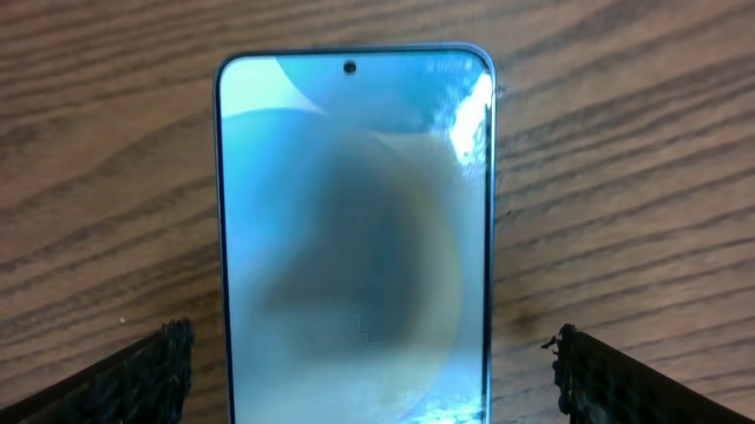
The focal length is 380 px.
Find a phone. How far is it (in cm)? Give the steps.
Location: (355, 127)
Edges: (221, 235), (492, 232)
Apparent size = sqrt((492 - 221)^2 + (235 - 232)^2) = 271 px
Actual size: about 7.5 cm
Depth = focal length * actual size / apparent size = 380 * 7.5 / 271 = 10.5 cm
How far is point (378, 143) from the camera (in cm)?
10.3
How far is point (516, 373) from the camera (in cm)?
11.5
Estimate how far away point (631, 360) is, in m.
0.074
